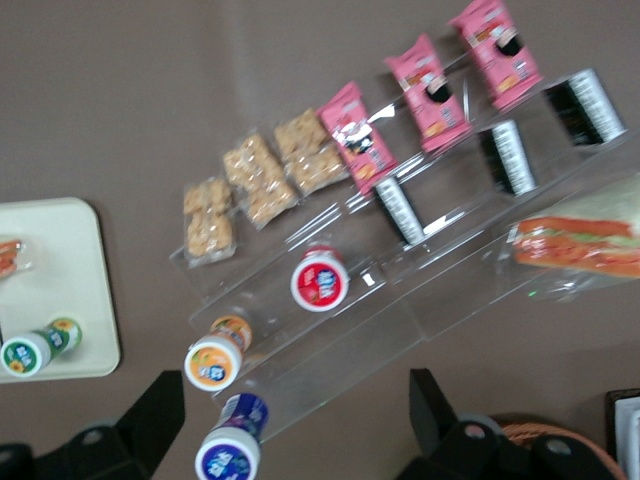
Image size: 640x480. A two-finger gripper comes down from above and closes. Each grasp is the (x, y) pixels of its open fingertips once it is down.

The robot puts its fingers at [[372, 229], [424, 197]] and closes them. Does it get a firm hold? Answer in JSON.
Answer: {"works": true}

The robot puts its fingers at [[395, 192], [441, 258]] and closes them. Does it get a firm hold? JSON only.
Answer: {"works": false, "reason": "finger_hits_object"}

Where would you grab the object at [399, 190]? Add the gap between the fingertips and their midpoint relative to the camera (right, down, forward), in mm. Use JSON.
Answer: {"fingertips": [[375, 222], [416, 198]], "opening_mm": 51, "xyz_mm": [78, -33, 419]}

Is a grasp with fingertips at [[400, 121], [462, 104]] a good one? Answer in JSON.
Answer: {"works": true}

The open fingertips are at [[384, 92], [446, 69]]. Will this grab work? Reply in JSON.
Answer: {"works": true}

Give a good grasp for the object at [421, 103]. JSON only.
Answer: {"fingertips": [[392, 112], [458, 87]]}

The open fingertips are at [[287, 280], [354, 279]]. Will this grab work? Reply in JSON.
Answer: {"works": true}

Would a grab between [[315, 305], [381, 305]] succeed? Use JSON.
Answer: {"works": false, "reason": "finger_hits_object"}

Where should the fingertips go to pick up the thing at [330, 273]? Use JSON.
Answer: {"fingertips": [[285, 270], [356, 284]]}

